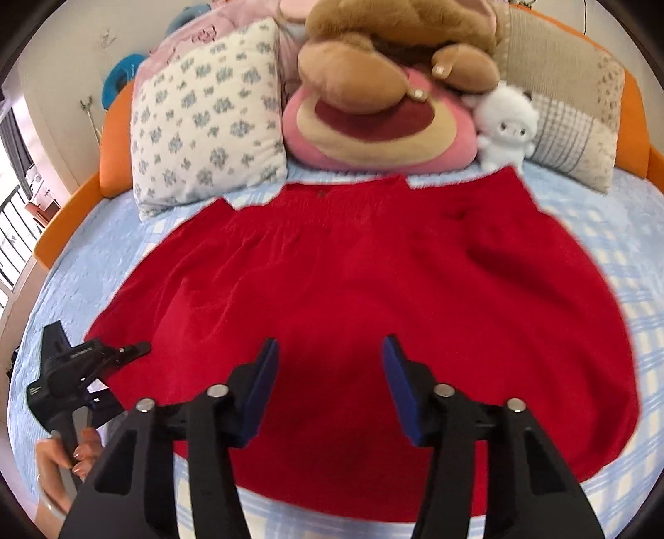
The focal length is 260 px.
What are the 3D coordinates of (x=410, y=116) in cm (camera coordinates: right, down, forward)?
(11.1, -22.7, 30.0)

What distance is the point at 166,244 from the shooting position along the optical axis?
11.85 inches

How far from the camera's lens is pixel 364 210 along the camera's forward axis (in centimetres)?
26.4

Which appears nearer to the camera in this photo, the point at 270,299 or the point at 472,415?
the point at 472,415

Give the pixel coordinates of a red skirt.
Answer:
(374, 290)

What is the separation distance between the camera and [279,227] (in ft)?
0.917

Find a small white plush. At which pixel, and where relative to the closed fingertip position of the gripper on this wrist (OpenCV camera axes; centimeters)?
[506,129], offset (28.4, -27.6, 16.0)

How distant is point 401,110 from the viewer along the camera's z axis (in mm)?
297

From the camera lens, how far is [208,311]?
22.1 cm

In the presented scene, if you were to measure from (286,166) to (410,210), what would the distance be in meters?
0.274

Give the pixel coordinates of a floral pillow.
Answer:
(208, 125)

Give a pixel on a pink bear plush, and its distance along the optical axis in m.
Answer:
(374, 125), 0.315 m

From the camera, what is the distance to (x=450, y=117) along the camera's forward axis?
30.3 cm

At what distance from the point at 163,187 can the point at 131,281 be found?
0.819ft

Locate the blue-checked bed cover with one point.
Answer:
[623, 270]

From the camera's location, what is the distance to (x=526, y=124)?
0.884ft

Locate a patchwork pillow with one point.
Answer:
(573, 125)

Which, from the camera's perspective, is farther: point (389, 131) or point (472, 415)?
point (389, 131)

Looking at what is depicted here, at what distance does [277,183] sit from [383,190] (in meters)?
0.214

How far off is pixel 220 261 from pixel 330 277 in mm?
139

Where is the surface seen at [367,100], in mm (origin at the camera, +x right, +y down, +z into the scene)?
(46, -231, 274)

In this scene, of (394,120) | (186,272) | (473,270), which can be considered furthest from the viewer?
(394,120)

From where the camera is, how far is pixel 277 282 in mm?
224
